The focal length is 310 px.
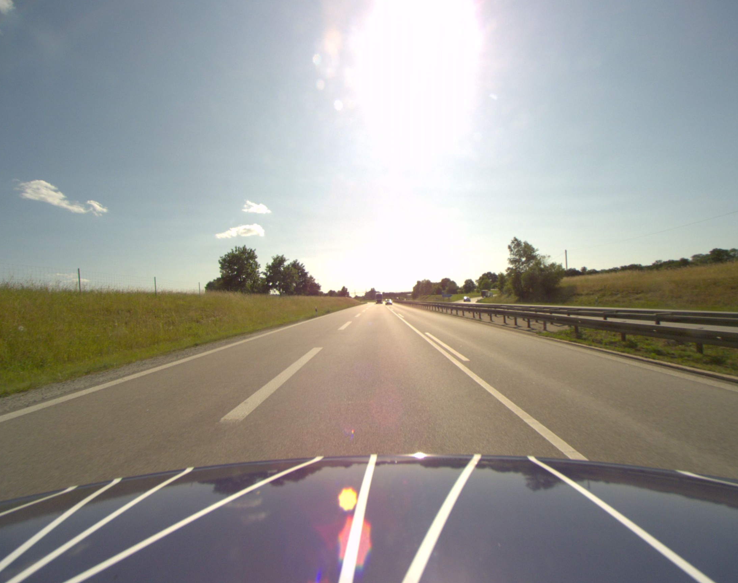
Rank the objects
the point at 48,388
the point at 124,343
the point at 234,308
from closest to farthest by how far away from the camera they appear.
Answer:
the point at 48,388, the point at 124,343, the point at 234,308

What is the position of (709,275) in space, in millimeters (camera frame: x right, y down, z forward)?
(29461, -1359, 26060)

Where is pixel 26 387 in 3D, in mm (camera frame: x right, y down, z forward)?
(-7503, 2108, 6766)

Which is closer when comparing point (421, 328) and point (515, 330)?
point (515, 330)

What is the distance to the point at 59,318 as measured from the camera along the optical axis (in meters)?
12.0

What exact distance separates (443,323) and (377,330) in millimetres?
5319

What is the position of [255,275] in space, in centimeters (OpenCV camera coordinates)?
(-1449, -198, 3951)

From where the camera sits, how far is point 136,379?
23.4 ft

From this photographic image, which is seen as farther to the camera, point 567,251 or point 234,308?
point 567,251

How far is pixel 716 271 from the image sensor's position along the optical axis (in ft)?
93.3

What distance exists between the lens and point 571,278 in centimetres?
5198

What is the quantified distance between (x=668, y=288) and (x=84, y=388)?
3996cm

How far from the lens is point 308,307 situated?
1813 inches

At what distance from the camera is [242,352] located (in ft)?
33.8

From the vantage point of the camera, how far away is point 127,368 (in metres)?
8.54

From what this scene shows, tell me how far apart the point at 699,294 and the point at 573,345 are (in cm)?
2585

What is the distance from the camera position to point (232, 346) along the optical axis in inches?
468

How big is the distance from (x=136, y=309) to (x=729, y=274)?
41.6 meters

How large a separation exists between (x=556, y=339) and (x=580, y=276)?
171ft

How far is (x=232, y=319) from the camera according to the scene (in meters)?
22.7

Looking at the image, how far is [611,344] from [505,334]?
179 inches

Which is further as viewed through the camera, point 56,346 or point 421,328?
point 421,328

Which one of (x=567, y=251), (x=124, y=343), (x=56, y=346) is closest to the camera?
(x=56, y=346)
